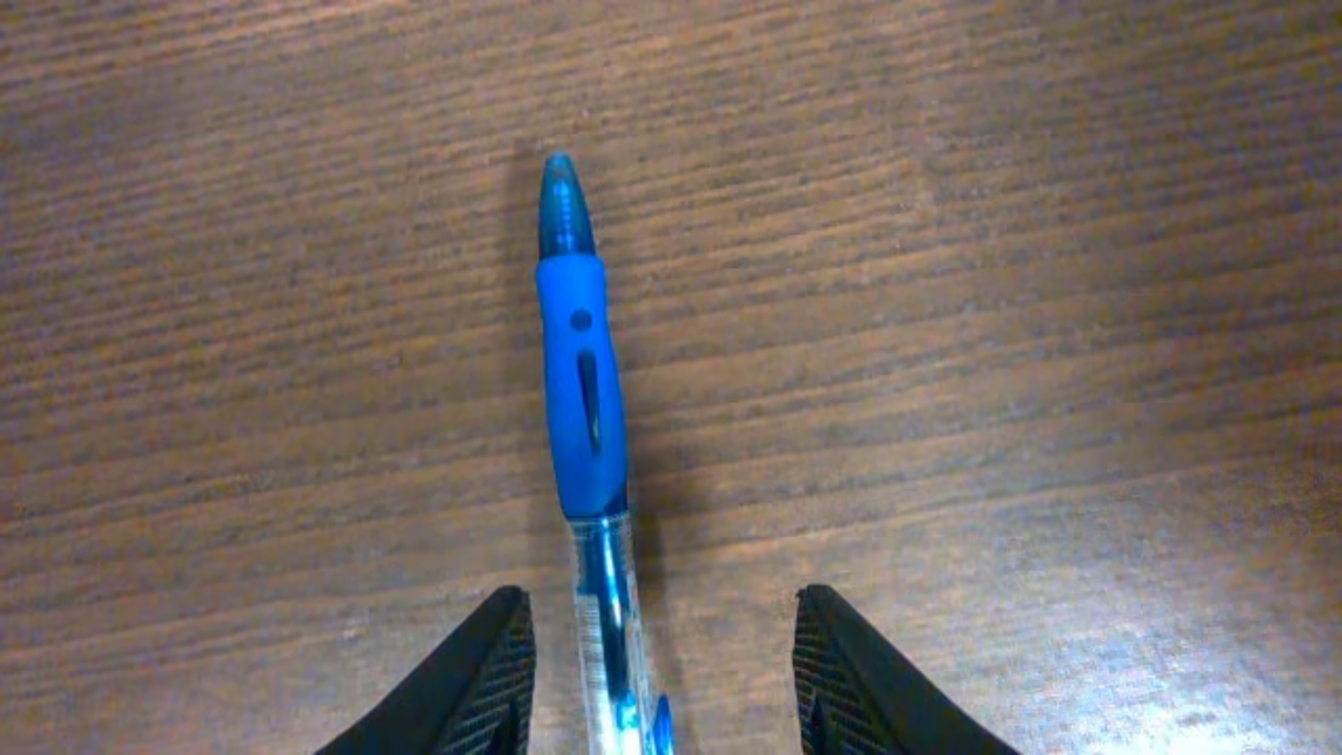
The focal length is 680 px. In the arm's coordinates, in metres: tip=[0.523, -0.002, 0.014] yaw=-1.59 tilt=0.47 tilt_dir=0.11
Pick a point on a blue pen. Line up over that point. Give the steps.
Blue pen: at (581, 378)
Spot straight below the gripper: (674, 578)
Offset right in the picture ≈ -0.014 m
Offset up in the picture ≈ 0.034 m
Picture right, in the arm's axes = (cos(yaw), sin(yaw)) = (cos(-1.59), sin(-1.59)) = (-0.019, -1.000)
Picture up, in the arm's axes = (-sin(yaw), cos(yaw)) = (1.000, -0.019)
Move = offset right · picture right + offset up · picture up = -0.014 · (-0.019, -1.000) + 0.034 · (1.000, -0.019) = (0.034, 0.013) m
New position = tip + move = (0.523, -0.002) + (0.034, 0.013) = (0.557, 0.011) m
Length of the move = √(0.034² + 0.013²) = 0.036 m
Lined up to begin with (within 0.02 m)? 0.036 ≥ 0.02, so no
